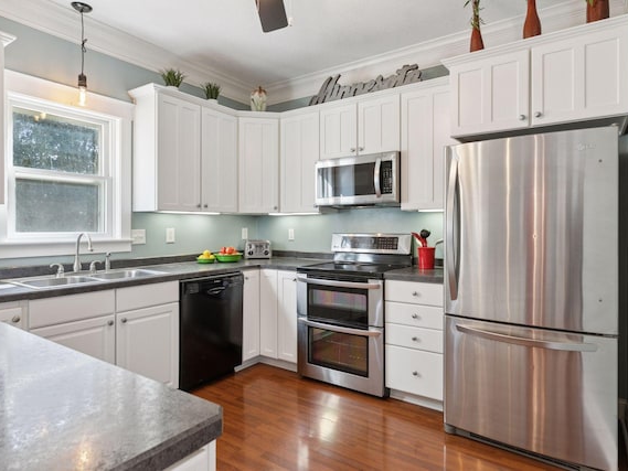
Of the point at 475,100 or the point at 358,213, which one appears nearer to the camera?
the point at 475,100

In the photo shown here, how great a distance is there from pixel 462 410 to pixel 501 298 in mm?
713

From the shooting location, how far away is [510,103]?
2.41m

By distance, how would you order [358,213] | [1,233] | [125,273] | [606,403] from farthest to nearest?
[358,213], [125,273], [1,233], [606,403]

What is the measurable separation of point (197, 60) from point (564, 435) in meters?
3.78

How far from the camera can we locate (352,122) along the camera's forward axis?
3.37m

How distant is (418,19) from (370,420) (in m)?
2.80

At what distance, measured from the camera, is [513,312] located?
2171mm

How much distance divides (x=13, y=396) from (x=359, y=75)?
11.8 ft

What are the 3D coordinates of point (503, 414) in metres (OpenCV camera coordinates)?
(1.04, 0.98, 2.22)

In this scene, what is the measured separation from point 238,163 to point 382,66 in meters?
1.57

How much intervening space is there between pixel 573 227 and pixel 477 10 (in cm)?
153

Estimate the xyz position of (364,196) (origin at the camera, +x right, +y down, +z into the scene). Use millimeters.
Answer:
(408, -312, 3231)

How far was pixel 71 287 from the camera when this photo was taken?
87.8 inches

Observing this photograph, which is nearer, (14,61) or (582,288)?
(582,288)

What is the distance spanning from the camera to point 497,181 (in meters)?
2.22

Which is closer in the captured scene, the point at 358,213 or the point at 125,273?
the point at 125,273

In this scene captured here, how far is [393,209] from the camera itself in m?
3.49

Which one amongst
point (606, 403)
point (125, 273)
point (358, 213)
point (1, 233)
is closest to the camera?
point (606, 403)

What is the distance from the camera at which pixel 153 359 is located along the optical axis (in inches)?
105

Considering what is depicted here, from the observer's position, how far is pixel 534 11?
7.97ft

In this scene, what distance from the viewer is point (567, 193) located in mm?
2049

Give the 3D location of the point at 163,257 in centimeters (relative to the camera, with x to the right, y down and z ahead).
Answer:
(-131, 19, 344)
